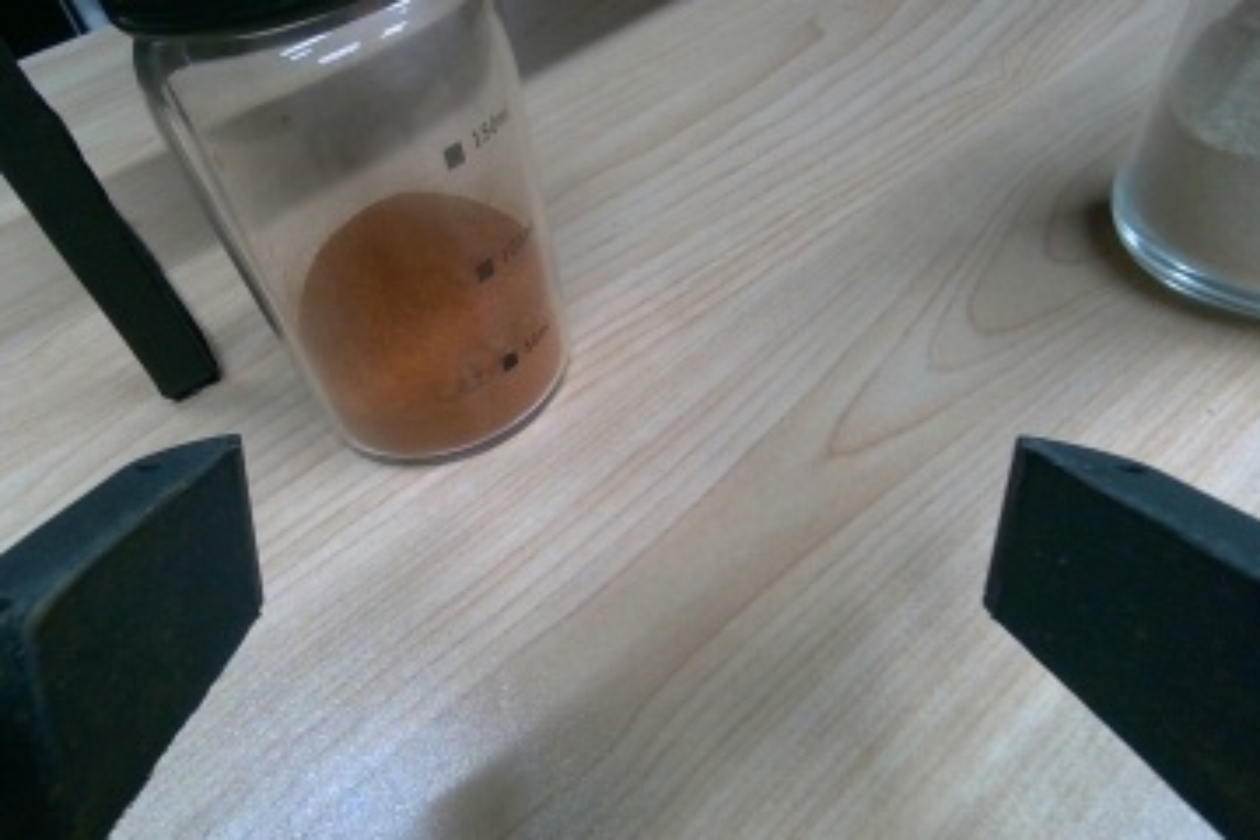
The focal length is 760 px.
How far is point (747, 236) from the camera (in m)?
0.288
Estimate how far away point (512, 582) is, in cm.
20.8
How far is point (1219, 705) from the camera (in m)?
0.067
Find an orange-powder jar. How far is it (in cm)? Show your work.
Position in the image: (397, 264)
Edges: (232, 250), (527, 122)
Apparent span = sqrt((527 - 232)^2 + (250 - 122)^2) = 322 px
Real span ≈ 8.2 cm
Distance from the camera = focal length * real span / apparent span = 760 * 8.2 / 322 = 19.4 cm
